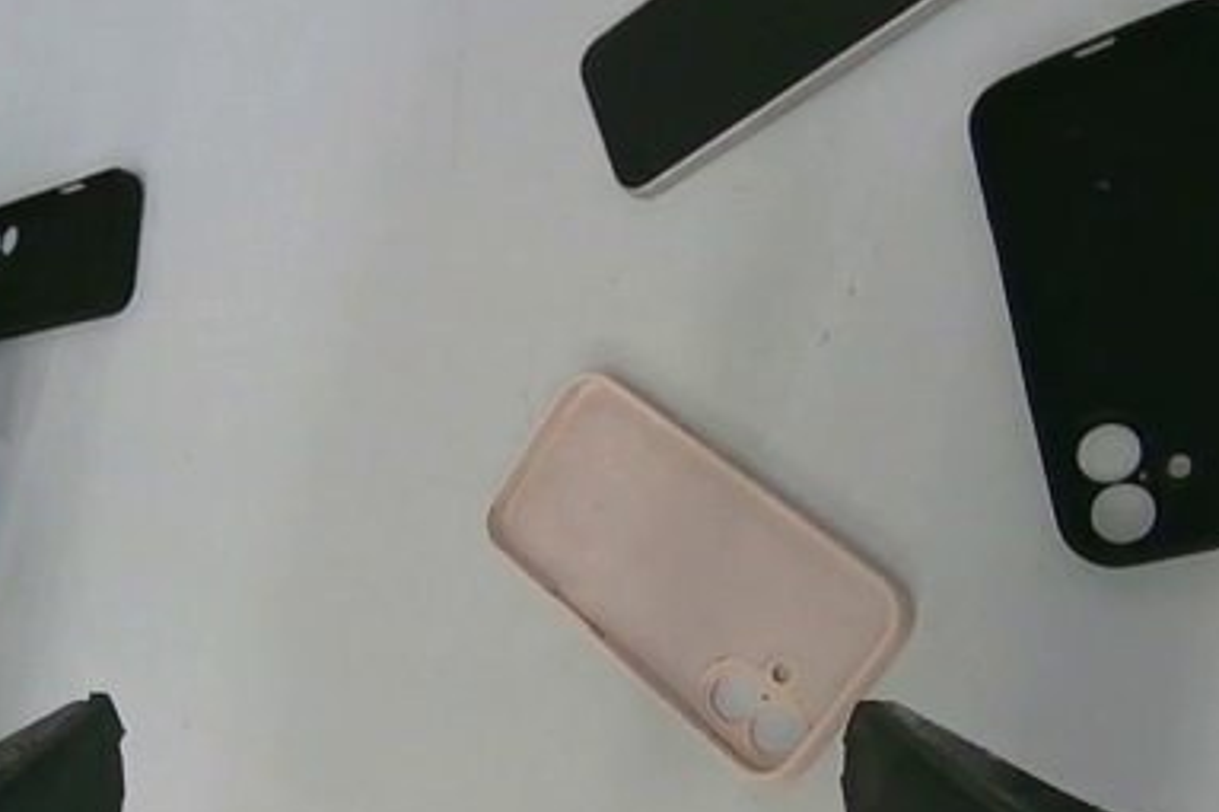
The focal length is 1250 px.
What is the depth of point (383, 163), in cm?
53.0
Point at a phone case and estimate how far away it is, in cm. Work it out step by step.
Location: (708, 584)
Edge pixels: (624, 664), (756, 485)
Span in pixels = sqrt((756 - 624)**2 + (664 - 485)**2) = 222 px
Actual span ~ 7.5 cm
Distance from the camera = focal length * actual span / span in pixels = 1250 * 7.5 / 222 = 42.2 cm
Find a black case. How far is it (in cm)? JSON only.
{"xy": [1172, 307], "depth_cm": 33.7}
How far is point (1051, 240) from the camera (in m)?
0.358
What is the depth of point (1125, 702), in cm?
33.5
